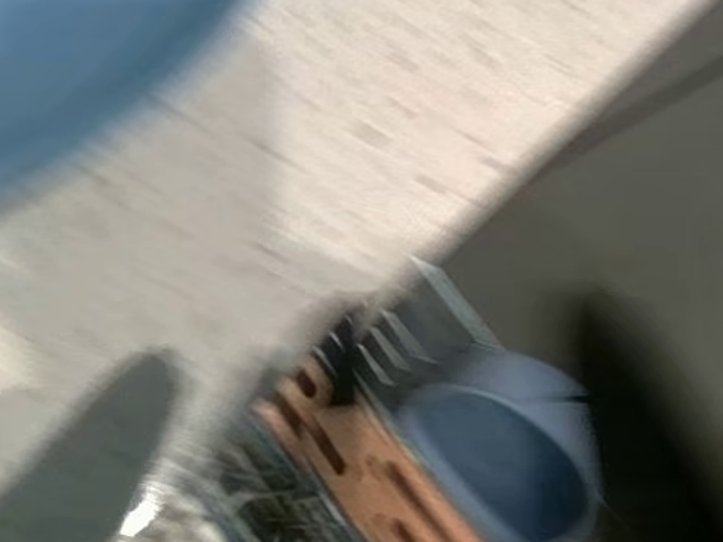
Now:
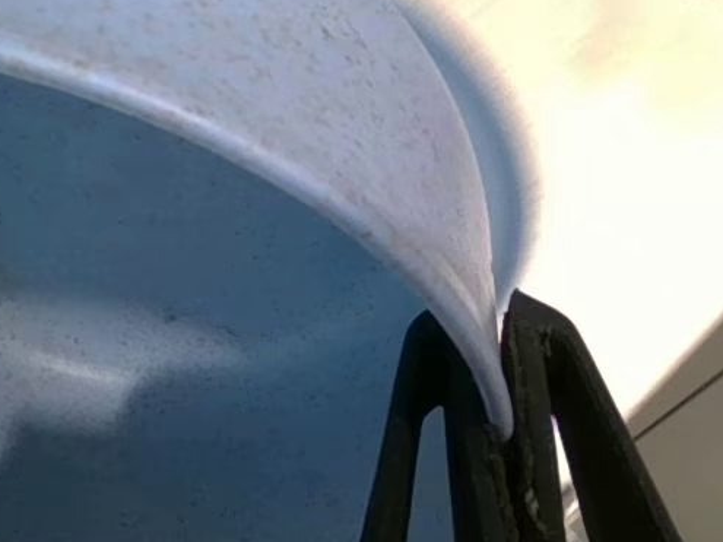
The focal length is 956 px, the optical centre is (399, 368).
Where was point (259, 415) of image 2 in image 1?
out of view
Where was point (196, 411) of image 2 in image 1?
out of view
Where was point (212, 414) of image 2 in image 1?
out of view
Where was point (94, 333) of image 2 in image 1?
out of view
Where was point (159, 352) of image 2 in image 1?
out of view
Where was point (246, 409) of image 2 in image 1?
out of view
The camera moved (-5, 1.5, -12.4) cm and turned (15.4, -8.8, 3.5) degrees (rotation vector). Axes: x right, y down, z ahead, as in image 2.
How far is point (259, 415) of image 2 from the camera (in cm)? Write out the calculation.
In image 1: out of view, so can't triangulate
Estimated depth ~ 18.9 cm
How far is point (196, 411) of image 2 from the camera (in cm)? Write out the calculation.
In image 1: out of view, so can't triangulate
Estimated depth ~ 19.3 cm
